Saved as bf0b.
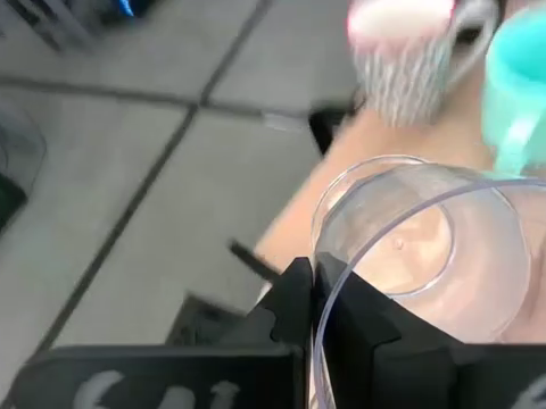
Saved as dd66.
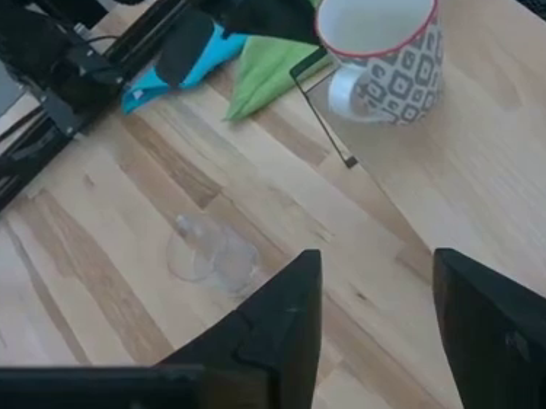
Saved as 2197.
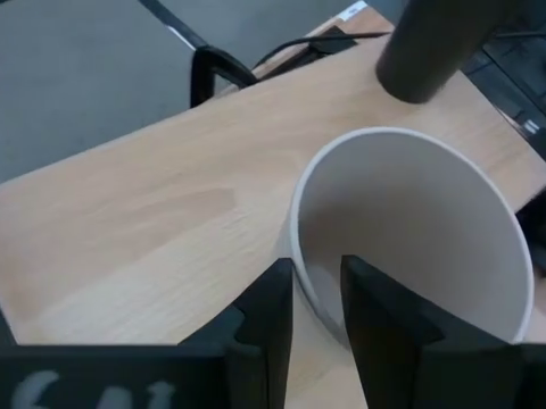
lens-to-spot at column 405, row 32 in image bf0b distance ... 0.27m
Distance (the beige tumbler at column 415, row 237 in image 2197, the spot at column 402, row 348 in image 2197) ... 0.11m
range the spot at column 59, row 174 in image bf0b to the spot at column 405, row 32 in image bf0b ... 2.55m
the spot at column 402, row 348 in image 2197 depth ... 0.06m
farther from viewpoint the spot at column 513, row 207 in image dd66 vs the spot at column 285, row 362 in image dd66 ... the spot at column 513, row 207 in image dd66
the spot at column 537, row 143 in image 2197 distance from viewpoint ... 0.50m
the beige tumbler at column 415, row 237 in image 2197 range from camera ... 0.16m
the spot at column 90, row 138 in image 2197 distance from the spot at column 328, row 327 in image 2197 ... 1.42m
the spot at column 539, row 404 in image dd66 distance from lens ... 0.06m
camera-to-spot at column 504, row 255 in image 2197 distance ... 0.13m
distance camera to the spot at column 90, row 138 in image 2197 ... 1.32m
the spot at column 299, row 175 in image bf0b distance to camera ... 1.64m
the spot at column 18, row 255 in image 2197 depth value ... 0.20m
